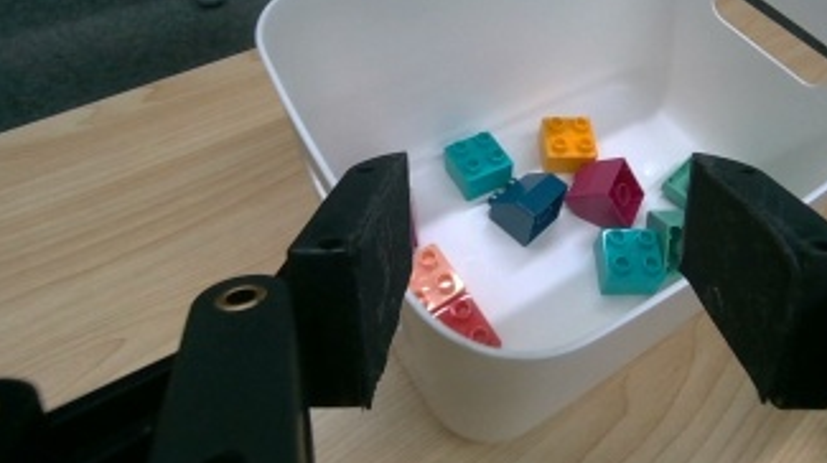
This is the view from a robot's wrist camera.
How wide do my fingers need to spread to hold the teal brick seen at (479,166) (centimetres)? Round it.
Somewhere near 4 cm.

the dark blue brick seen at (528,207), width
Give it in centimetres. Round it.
Just about 4 cm.

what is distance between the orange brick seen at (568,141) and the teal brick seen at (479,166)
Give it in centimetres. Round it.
That's roughly 6 cm.

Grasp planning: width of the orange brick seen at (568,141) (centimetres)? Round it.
Around 3 cm, I'd say.

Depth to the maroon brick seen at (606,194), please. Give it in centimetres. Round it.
Somewhere near 31 cm.

